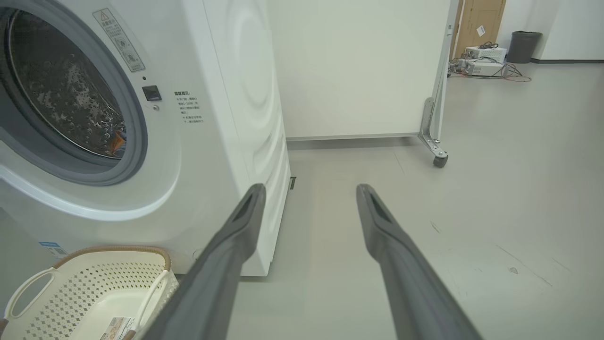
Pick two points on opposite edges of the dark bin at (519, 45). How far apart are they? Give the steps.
Actual span ≈ 21.9 cm
Edges: (510, 44), (534, 49)
Apparent span = √((534 - 510)² + (49 - 44)²) = 25 px
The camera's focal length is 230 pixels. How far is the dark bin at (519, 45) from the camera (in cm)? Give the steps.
Depth = focal length × actual span / apparent span = 230 × 21.9 / 25 = 201.5 cm
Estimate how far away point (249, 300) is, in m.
0.505
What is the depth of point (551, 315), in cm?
42.2
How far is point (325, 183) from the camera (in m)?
0.832
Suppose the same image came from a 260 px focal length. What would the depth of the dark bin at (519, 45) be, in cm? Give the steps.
Depth = focal length × actual span / apparent span = 260 × 21.9 / 25 = 227.8 cm
